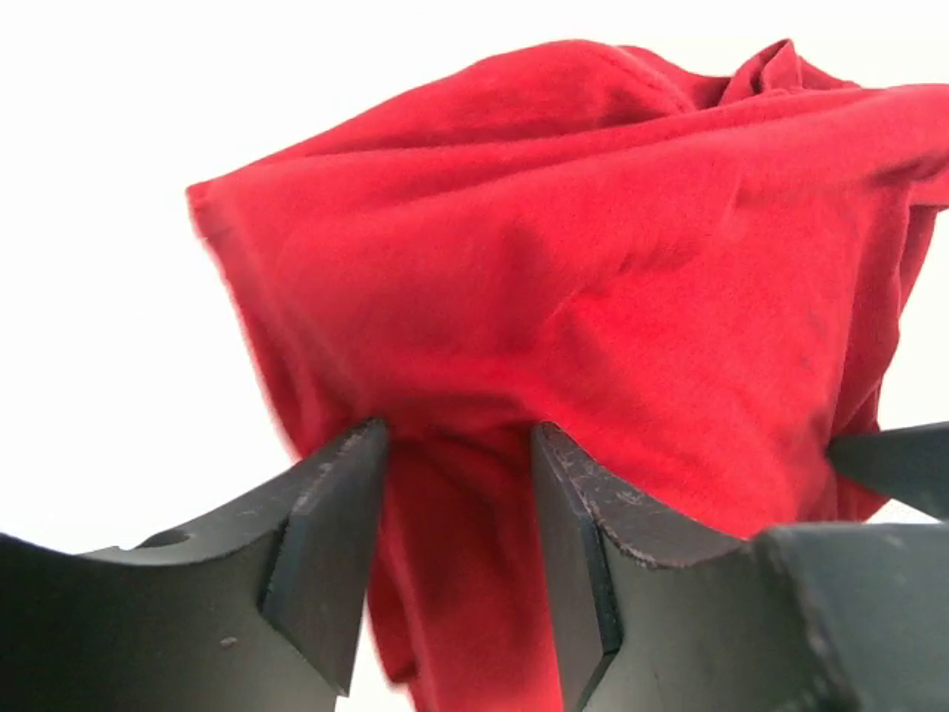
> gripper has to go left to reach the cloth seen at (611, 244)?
Nope
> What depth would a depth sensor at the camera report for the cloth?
Roughly 6 inches
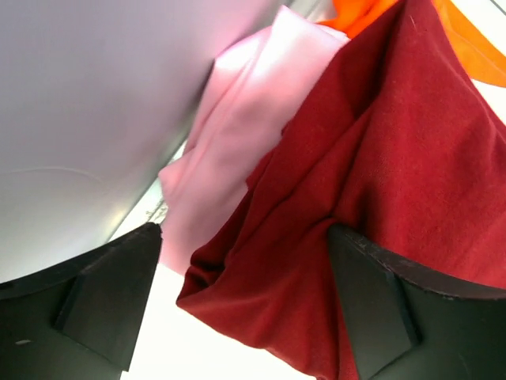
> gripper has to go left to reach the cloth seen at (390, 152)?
Nope
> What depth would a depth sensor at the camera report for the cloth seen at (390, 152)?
Roughly 5 inches
